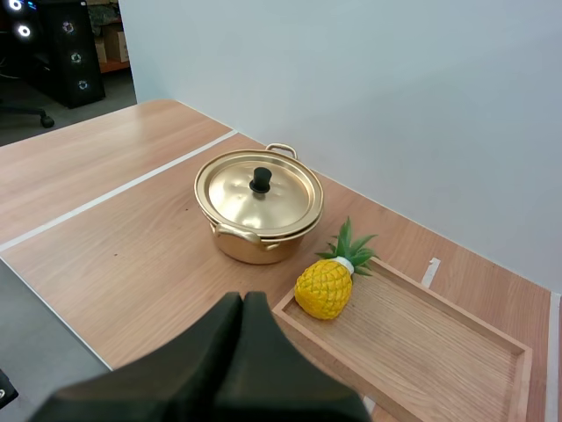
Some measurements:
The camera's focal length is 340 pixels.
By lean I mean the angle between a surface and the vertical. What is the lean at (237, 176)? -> 83°.
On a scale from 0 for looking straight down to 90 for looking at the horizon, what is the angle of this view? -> 49°.
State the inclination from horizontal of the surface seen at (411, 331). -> 1°.
